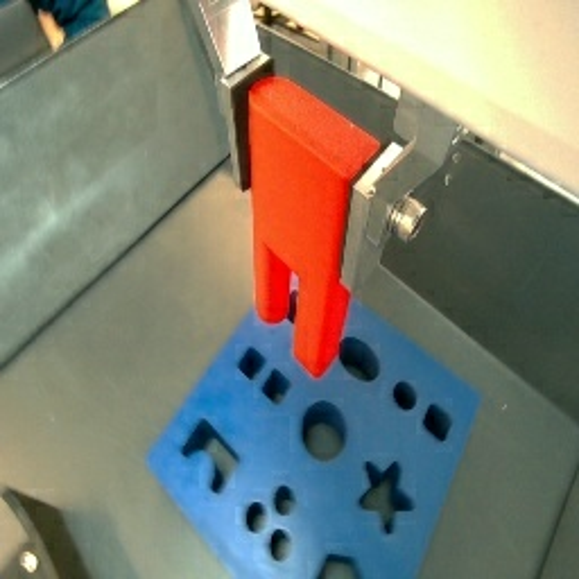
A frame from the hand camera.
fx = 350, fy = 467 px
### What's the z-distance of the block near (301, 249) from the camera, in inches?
5.4 inches

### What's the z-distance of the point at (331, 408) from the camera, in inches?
13.7 inches

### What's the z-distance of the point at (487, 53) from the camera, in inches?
2.5 inches

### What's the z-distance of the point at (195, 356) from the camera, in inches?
16.8 inches

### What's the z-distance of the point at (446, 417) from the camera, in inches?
13.0 inches

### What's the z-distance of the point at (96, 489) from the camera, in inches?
14.4 inches

